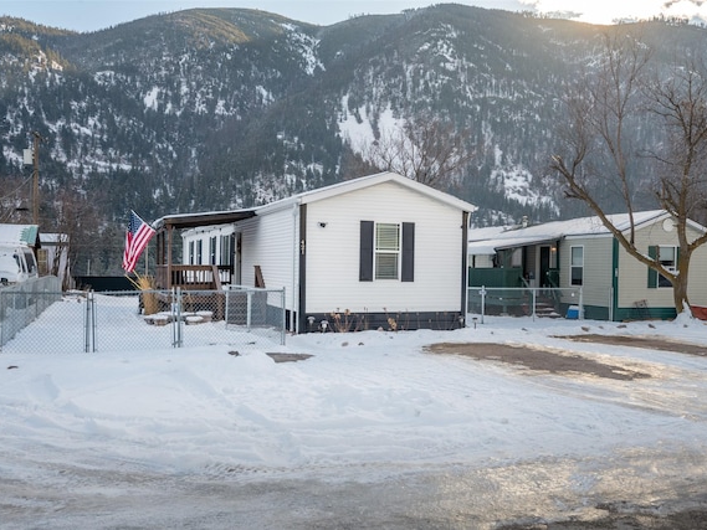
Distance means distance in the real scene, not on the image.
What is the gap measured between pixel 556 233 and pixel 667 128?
5.59 m

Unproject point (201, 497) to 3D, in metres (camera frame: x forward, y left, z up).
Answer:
(4.82, 1.15, -1.76)

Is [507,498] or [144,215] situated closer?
[507,498]

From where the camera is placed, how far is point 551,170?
72.5ft

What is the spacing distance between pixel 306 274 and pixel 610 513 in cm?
1141

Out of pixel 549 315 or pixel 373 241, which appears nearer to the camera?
pixel 373 241

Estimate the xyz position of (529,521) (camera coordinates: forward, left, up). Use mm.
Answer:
(4397, -1208, -1762)

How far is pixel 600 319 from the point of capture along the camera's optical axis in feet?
71.6

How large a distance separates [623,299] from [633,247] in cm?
198

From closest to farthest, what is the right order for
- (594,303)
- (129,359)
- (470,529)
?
(470,529), (129,359), (594,303)

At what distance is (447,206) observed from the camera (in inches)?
669

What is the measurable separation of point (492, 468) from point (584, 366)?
20.0ft

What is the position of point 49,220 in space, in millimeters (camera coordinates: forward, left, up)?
(51859, 24873, 3654)

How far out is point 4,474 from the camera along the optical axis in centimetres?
524

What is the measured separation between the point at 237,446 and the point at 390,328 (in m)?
10.4

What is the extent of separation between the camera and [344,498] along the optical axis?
4.84 m

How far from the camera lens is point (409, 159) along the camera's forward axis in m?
36.0

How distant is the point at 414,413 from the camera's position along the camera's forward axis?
24.1 feet

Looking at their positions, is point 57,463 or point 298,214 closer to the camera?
point 57,463

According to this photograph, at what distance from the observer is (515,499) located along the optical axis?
4847 millimetres

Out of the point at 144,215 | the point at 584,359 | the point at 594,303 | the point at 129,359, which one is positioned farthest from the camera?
the point at 144,215

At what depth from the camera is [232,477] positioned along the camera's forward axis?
209 inches

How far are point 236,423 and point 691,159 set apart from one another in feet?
55.8
